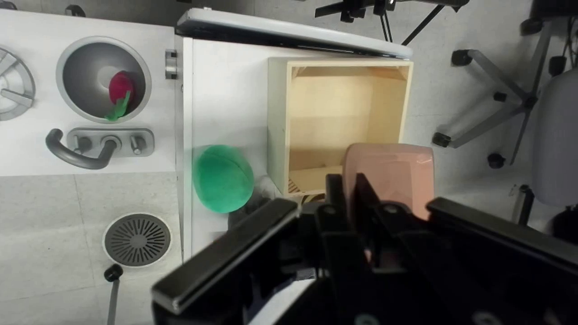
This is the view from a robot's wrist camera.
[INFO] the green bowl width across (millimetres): 57
